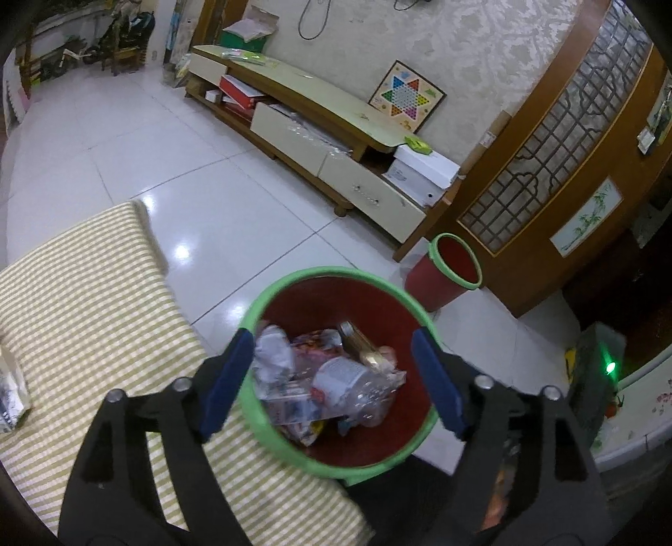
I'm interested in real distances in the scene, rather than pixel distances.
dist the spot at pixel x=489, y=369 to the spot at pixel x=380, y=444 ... 977 mm
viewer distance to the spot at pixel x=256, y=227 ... 912 mm
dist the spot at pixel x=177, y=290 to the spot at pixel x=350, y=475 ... 689 mm
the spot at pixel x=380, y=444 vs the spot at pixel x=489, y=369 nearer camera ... the spot at pixel x=380, y=444
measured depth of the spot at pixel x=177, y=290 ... 656 mm
